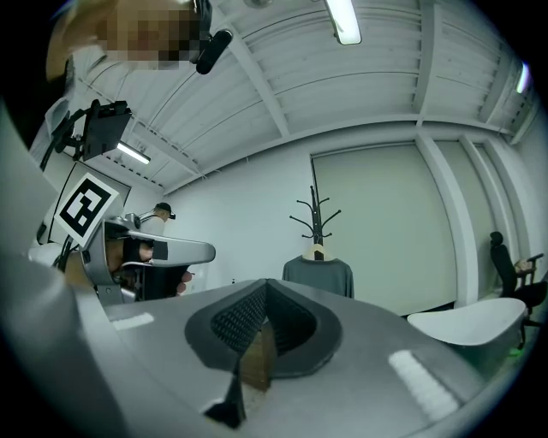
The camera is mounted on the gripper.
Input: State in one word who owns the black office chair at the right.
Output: Unknown
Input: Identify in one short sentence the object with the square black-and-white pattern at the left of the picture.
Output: It is a square fiducial marker tag.
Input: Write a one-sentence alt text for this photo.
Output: A fisheye view from a gripper shows a bright white room with people on the left and a garment hanging near the back wall.
Input: Tell me the distance between the camera and the spot at pixel (358, 121). (in m) Reply in plain English.
Output: The spot at pixel (358, 121) is at a depth of 1.27 metres.
Input: Would the rack at (317, 214) be farther from the viewpoint than the spot at pixel (337, 122)?
Output: no
Input: Which is nearer to us in this shot, the spot at pixel (324, 227) or the spot at pixel (259, 210)? Reply in plain English.
Output: Of the spot at pixel (324, 227) and the spot at pixel (259, 210), the lower depth value goes to the spot at pixel (324, 227).
